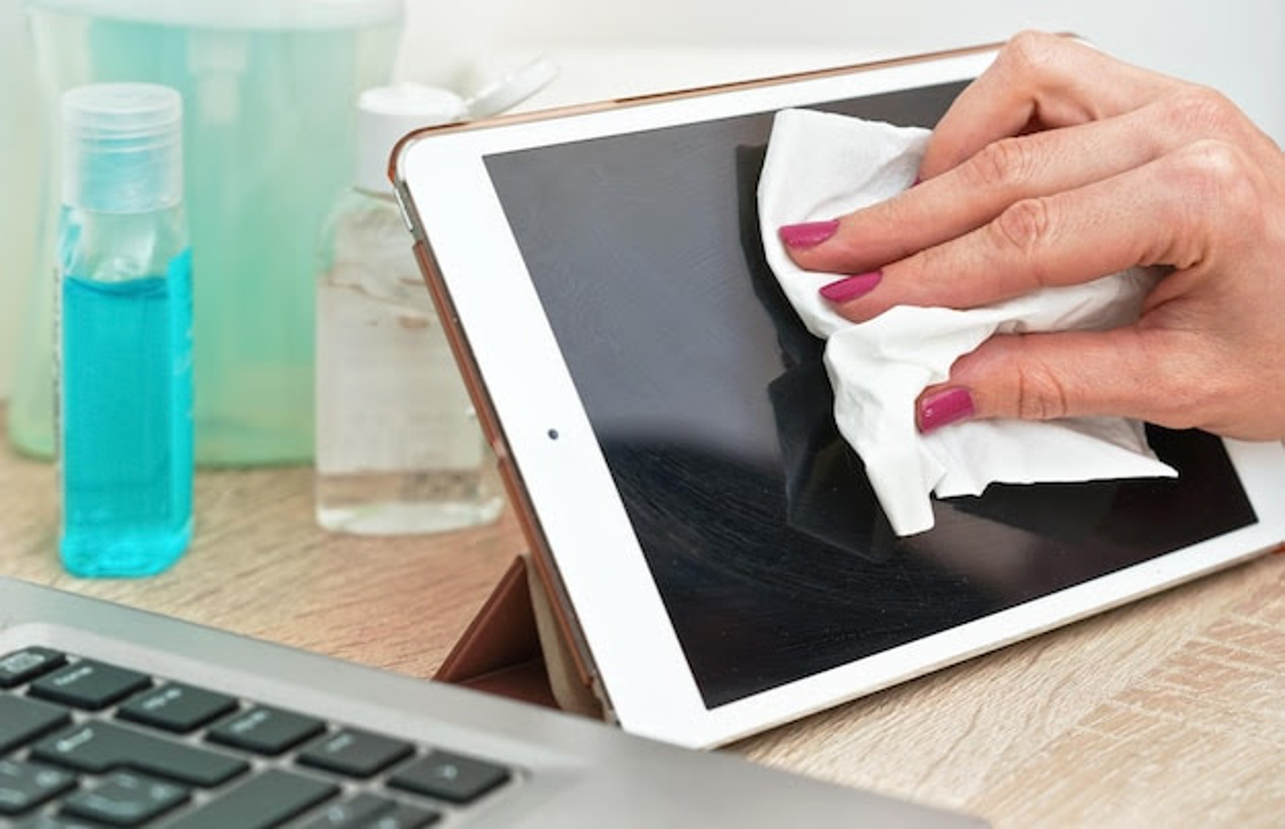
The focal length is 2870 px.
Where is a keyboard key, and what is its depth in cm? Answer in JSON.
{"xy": [136, 754], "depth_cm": 44.4}
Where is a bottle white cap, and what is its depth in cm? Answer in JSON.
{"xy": [430, 113], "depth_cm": 62.0}
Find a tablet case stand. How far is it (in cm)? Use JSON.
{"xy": [520, 649], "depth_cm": 56.0}
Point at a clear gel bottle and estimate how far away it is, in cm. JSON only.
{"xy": [122, 331], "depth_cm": 61.0}
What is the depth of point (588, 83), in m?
0.72
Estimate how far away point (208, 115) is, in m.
0.66
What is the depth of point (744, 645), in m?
0.53
